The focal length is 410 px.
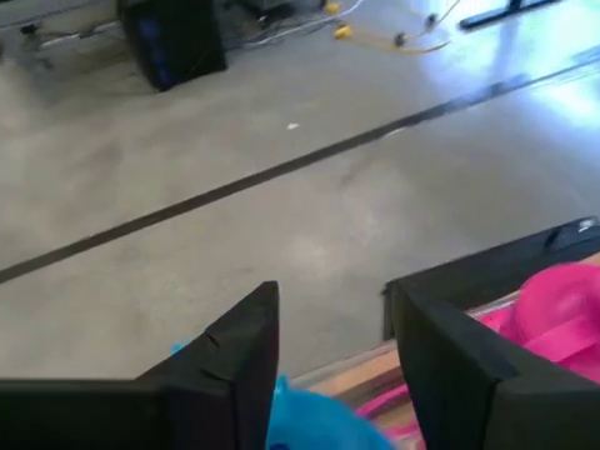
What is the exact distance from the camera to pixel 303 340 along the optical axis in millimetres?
1262

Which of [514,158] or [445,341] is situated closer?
[445,341]

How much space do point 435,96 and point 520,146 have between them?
52.8cm

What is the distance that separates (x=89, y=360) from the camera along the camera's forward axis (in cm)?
125.4

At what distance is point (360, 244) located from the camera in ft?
4.918

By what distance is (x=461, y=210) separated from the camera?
5.130 ft

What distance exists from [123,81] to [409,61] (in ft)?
5.819

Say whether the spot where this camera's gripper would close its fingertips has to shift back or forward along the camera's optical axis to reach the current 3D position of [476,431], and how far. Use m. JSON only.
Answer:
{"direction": "back", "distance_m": 0.045}

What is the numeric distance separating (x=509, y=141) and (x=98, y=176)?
1.901 metres

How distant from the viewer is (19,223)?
172.9 centimetres

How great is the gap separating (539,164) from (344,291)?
3.377 feet

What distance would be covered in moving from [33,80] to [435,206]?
268.7cm

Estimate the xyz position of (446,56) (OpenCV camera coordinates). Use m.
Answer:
(0.853, -0.978, 2.366)

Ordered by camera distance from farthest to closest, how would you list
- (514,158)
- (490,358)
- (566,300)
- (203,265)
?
(514,158), (203,265), (566,300), (490,358)

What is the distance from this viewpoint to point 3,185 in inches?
75.79

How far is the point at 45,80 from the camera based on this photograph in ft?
8.731

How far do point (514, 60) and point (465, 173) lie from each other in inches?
40.41

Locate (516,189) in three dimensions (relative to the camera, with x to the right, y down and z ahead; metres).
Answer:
(0.860, -0.141, 1.612)

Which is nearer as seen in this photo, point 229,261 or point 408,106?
point 229,261

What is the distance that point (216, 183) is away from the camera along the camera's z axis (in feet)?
5.907

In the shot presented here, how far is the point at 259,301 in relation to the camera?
0.092 m

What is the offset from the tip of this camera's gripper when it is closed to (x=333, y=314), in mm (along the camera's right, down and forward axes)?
(98, 270, 1203)

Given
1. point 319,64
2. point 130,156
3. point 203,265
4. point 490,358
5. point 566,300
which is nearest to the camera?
point 490,358

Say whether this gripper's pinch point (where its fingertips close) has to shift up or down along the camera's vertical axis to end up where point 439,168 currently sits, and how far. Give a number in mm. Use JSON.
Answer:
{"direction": "up", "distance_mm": 263}

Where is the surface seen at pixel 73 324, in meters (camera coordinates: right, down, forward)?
(-0.773, 0.339, 1.354)

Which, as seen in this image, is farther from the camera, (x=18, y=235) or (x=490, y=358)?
(x=18, y=235)

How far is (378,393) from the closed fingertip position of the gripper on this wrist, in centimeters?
20.5
